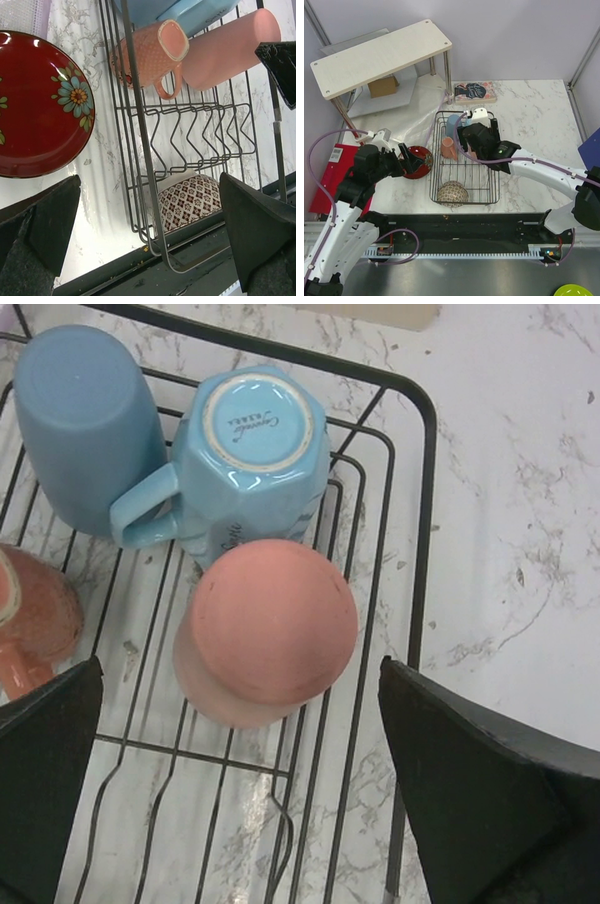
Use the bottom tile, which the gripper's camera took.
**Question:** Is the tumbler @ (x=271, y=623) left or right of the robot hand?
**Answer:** right

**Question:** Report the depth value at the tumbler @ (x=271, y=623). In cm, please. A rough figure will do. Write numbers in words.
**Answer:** seventeen centimetres

